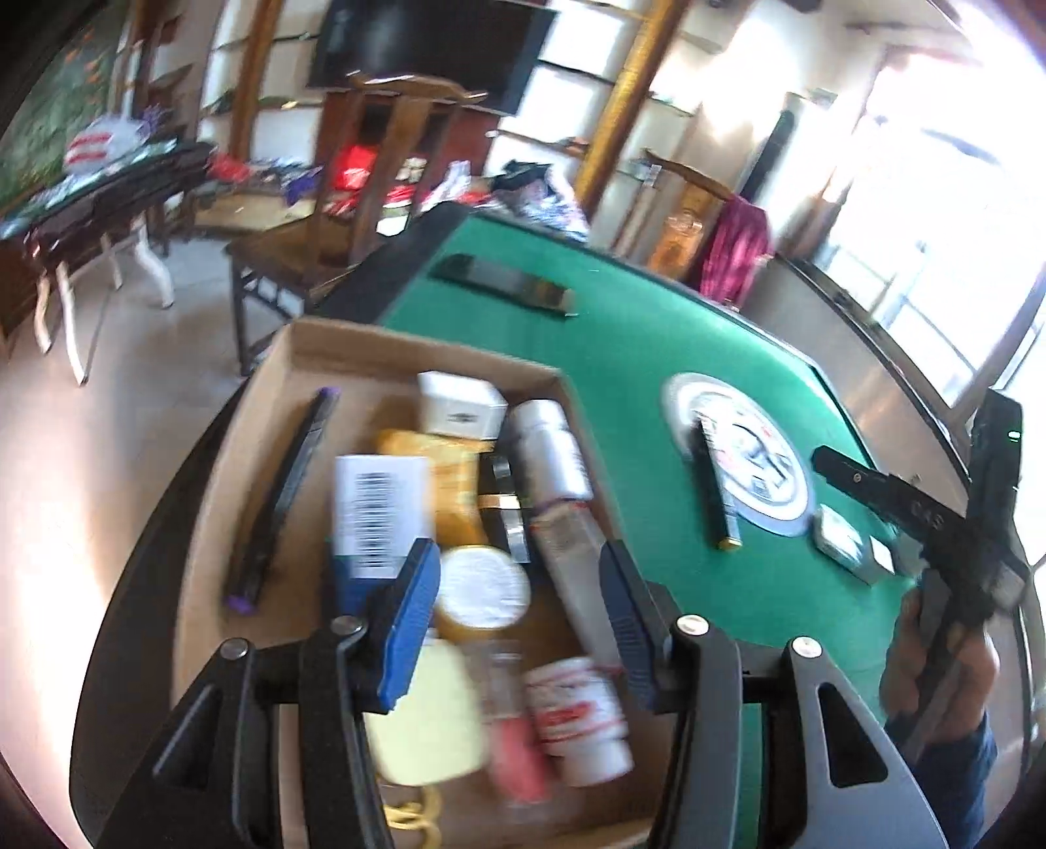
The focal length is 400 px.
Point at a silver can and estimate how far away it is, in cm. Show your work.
Pixel: (553, 451)
Edge pixels: (517, 461), (578, 445)
Size in the image = √((578 - 517)² + (461 - 445)²) = 63 px
Real size ≈ 3.8 cm
Distance = focal length · real size / size in the image = 400 · 3.8 / 63 = 24.1 cm
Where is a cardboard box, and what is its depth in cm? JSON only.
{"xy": [308, 353], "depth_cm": 23.0}
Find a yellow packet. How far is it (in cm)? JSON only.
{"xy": [452, 484], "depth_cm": 18.9}
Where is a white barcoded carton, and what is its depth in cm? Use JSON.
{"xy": [380, 510], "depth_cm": 13.6}
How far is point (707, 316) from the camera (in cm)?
62.5
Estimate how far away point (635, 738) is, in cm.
14.4
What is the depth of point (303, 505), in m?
0.184
